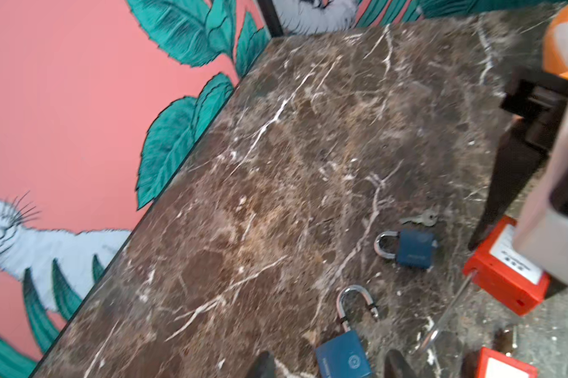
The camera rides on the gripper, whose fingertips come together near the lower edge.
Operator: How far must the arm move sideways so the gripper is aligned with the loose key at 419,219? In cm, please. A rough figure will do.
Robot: About 11 centimeters right.
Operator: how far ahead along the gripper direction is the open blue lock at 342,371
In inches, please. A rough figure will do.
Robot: The open blue lock at 342,371 is 4 inches ahead.
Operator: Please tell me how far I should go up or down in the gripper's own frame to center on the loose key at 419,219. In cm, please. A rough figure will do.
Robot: It's 8 centimeters down in the gripper's frame.
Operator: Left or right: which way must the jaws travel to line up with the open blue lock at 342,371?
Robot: Hmm, right.
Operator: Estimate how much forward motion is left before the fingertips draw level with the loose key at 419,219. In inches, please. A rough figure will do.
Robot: Something like 9 inches.
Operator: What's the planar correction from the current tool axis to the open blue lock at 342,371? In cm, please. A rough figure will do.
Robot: Move 2 centimeters right and 16 centimeters down.
